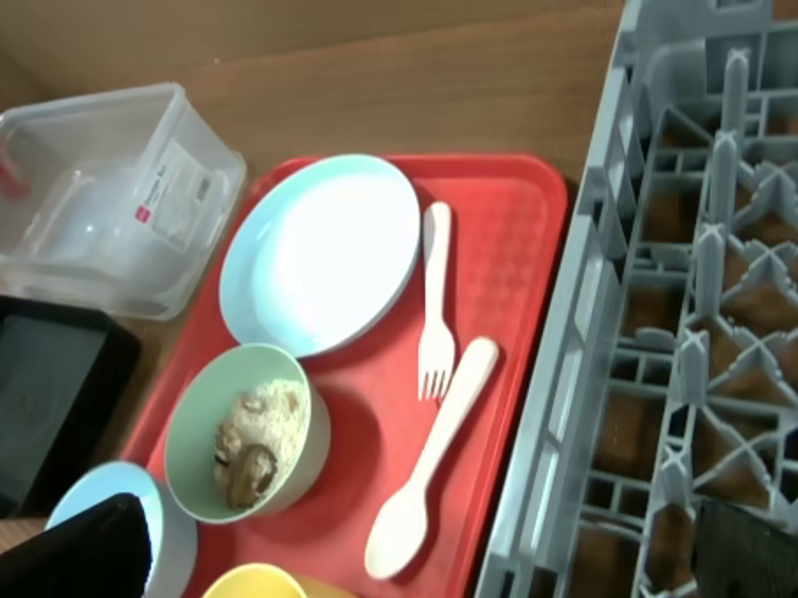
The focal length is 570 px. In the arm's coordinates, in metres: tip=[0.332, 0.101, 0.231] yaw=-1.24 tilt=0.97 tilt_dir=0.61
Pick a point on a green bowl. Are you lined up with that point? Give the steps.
Green bowl: pixel (246, 366)
Where the gripper would land if lowered vertically: (594, 586)
Error right in the picture: about -0.219 m
Error up in the picture: about 0.144 m
Picture right, in the arm's axes = (cos(yaw), sin(yaw)) = (cos(-1.24), sin(-1.24)) = (0.325, -0.946)
Picture up, in the arm's axes = (-sin(yaw), cos(yaw)) = (0.946, 0.325)
Move = error right * picture right + error up * picture up = -0.219 * (0.325, -0.946) + 0.144 * (0.946, 0.325) = (0.065, 0.254) m
Target = tip + move = (0.332, 0.101) + (0.065, 0.254) = (0.397, 0.355) m
Length of the move = sqrt(0.065^2 + 0.254^2) = 0.262 m
Lined up (within 0.02 m)? 0.262 >= 0.02, so no
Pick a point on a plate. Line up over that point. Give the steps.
Plate: pixel (322, 255)
Where the gripper would land if lowered vertically: (594, 586)
Error right in the picture: about -0.184 m
Error up in the picture: about 0.247 m
Picture right, in the arm's axes = (cos(yaw), sin(yaw)) = (cos(-1.24), sin(-1.24)) = (0.325, -0.946)
Picture up, in the arm's axes = (-sin(yaw), cos(yaw)) = (0.946, 0.325)
Move = error right * picture right + error up * picture up = -0.184 * (0.325, -0.946) + 0.247 * (0.946, 0.325) = (0.174, 0.254) m
Target = tip + move = (0.332, 0.101) + (0.174, 0.254) = (0.506, 0.355) m
Length of the move = sqrt(0.174^2 + 0.254^2) = 0.308 m
Already lined up (within 0.02 m)? 0.308 >= 0.02, so no
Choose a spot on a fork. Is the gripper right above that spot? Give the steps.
Fork: pixel (438, 345)
Where the gripper would land if lowered vertically: (594, 586)
Error right in the picture: about -0.082 m
Error up in the picture: about 0.147 m
Picture right, in the arm's axes = (cos(yaw), sin(yaw)) = (cos(-1.24), sin(-1.24)) = (0.325, -0.946)
Picture up, in the arm's axes = (-sin(yaw), cos(yaw)) = (0.946, 0.325)
Move = error right * picture right + error up * picture up = -0.082 * (0.325, -0.946) + 0.147 * (0.946, 0.325) = (0.112, 0.125) m
Target = tip + move = (0.332, 0.101) + (0.112, 0.125) = (0.444, 0.226) m
Length of the move = sqrt(0.112^2 + 0.125^2) = 0.168 m
Lined up (within 0.02 m)? 0.168 >= 0.02, so no
